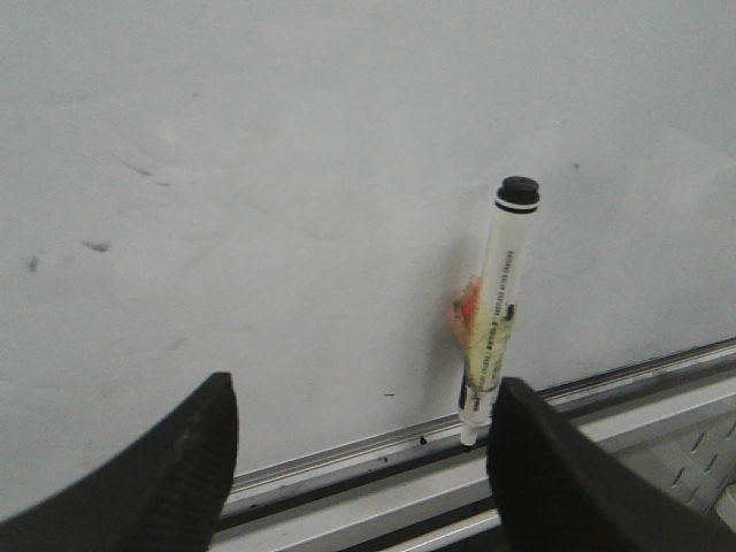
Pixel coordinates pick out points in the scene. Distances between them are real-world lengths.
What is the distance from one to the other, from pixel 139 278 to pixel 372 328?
0.091m

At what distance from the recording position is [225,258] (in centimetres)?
18.8

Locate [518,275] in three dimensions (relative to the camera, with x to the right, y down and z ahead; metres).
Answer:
(0.056, 0.008, 0.212)

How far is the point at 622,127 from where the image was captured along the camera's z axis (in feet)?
0.750

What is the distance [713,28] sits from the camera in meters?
0.222

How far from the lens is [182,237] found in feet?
0.588

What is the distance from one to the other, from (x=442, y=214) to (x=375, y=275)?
0.113 ft

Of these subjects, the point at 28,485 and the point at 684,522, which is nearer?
the point at 684,522

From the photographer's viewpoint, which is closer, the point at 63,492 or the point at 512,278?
the point at 63,492

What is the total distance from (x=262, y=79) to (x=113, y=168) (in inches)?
1.94

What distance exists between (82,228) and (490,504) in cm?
29.0

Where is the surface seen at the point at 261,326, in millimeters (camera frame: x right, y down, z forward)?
(-39, 27, 208)

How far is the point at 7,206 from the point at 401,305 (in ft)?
0.453

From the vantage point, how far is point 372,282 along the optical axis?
217 mm

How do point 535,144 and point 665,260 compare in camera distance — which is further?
point 665,260

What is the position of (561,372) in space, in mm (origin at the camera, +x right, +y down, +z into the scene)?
(102, 63, 301)

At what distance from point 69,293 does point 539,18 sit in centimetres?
17.4

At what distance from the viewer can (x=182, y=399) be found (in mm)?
211

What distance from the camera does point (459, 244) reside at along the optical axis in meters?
0.225

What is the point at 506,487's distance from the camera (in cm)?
10.2

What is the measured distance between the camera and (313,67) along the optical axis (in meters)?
0.169

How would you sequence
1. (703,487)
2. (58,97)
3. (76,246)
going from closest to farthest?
(58,97) → (76,246) → (703,487)

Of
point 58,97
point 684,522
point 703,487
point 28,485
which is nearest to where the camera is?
point 684,522
